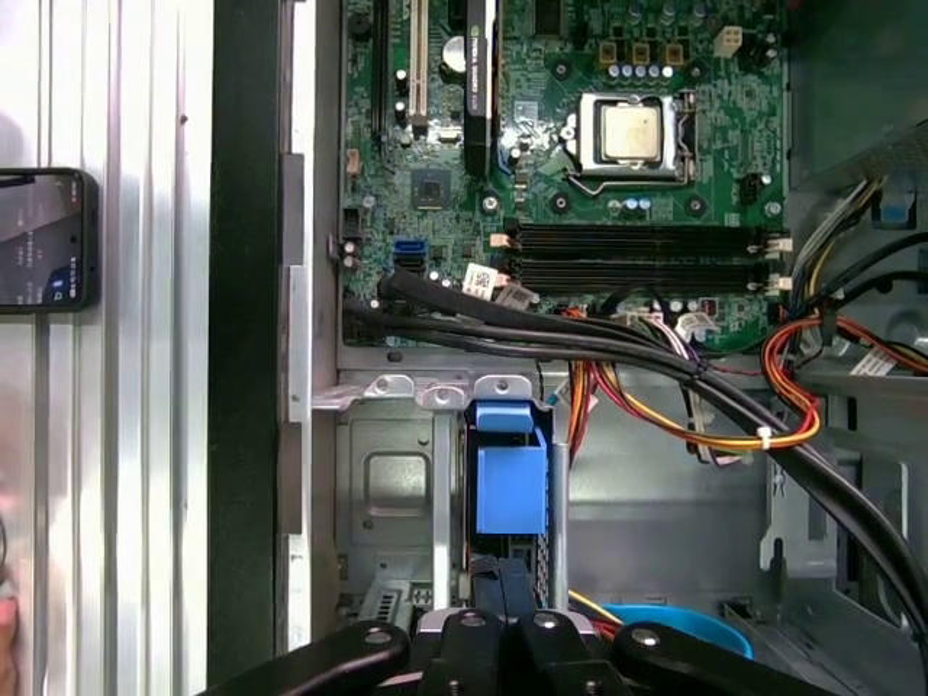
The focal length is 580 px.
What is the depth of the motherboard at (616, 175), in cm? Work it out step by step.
Actual span ~ 24.8 cm
Edge pixels: (342, 175), (783, 175)
Span in pixels = 783 - 342 = 441 px
Depth = focal length * actual span / span in pixels = 580 * 24.8 / 441 = 32.6 cm
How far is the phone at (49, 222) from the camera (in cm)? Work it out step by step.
Actual span ~ 8.0 cm
Edge pixels: (49, 168), (49, 311)
Span in pixels = 311 - 168 = 143 px
Depth = focal length * actual span / span in pixels = 580 * 8.0 / 143 = 32.4 cm
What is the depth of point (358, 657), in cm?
9.6
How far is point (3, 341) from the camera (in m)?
0.330
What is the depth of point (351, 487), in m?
0.326
